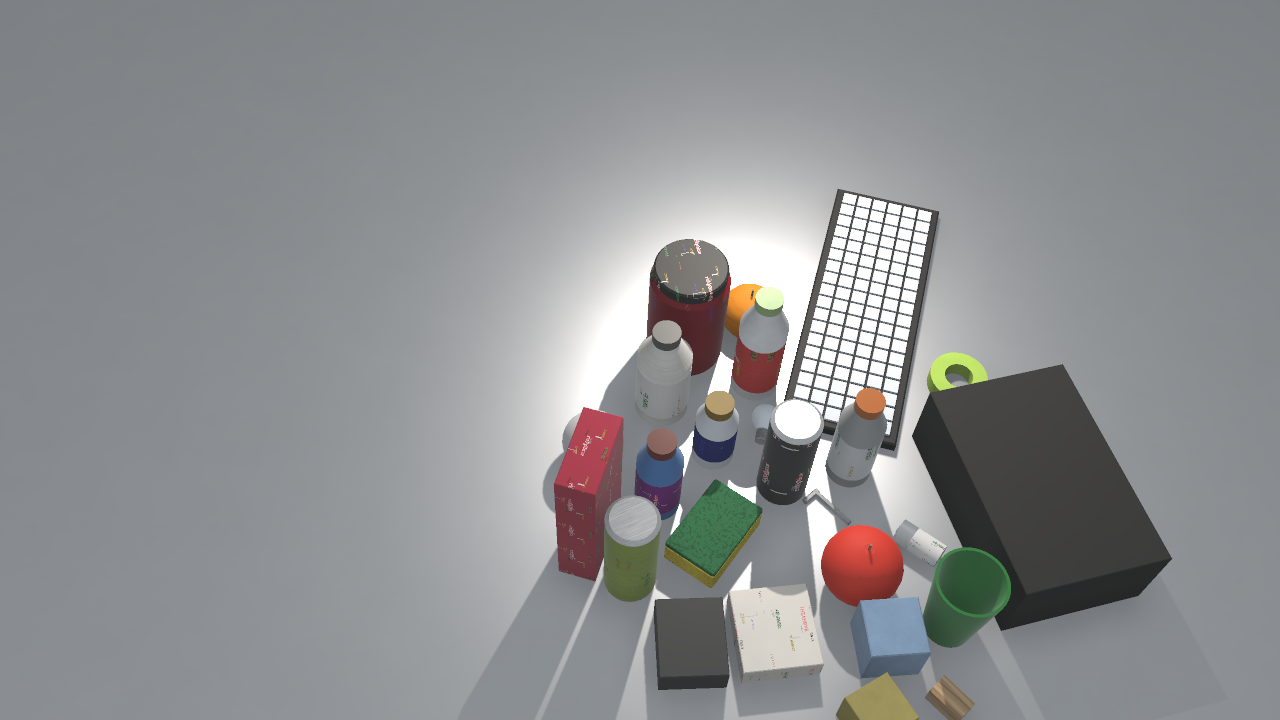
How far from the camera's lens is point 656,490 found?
1206 mm

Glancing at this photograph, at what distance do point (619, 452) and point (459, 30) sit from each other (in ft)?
2.661

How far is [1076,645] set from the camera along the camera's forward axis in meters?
1.196

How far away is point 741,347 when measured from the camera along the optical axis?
1.289m

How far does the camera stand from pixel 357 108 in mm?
1597

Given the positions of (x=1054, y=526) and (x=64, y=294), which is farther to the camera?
(x=64, y=294)

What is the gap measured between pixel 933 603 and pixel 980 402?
0.230m

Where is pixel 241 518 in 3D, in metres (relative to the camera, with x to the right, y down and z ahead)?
(-0.415, 0.165, 1.247)

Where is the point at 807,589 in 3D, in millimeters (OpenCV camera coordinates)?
(167, 229, 1192)

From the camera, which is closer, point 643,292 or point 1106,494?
point 1106,494

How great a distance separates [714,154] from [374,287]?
474 mm

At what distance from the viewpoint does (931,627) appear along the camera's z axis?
1.174 metres

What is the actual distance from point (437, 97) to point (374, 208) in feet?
0.688

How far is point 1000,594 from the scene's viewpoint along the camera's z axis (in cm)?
113.4

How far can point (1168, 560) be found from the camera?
1.157m

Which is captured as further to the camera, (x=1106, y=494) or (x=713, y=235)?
(x=713, y=235)

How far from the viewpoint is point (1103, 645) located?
1197 mm
